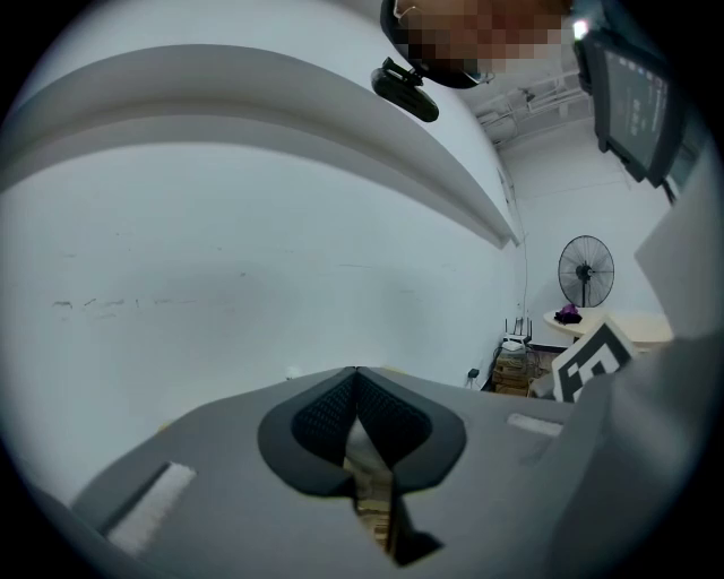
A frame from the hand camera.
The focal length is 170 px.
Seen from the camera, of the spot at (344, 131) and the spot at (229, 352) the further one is the spot at (344, 131).
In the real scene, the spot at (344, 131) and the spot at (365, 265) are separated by 0.437m, point to point.
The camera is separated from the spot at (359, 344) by 0.454m.
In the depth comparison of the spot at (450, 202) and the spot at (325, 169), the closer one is the spot at (325, 169).
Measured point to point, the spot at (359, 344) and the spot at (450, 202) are 0.864m apart.
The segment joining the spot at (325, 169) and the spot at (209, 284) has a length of 0.395m.
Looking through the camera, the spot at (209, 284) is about 0.263m away.
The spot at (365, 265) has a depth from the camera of 0.474m.
